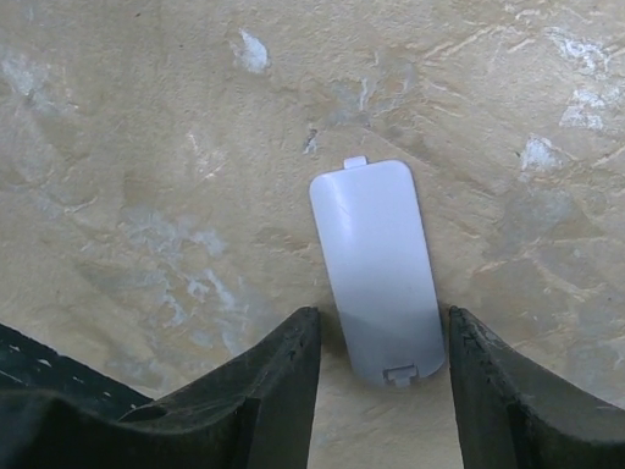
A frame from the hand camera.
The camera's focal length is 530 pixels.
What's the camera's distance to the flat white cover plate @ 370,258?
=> about 14.3 centimetres
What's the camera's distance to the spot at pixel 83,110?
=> about 14.7 centimetres
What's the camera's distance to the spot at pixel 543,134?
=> about 12.8 centimetres
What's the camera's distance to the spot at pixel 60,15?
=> about 14.0 centimetres
